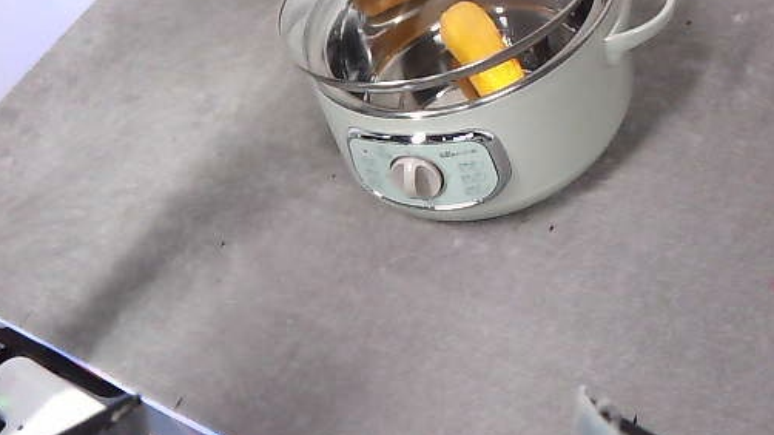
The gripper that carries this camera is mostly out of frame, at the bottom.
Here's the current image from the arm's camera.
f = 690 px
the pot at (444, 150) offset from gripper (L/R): Right by 4.9 cm
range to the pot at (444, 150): 46.6 cm
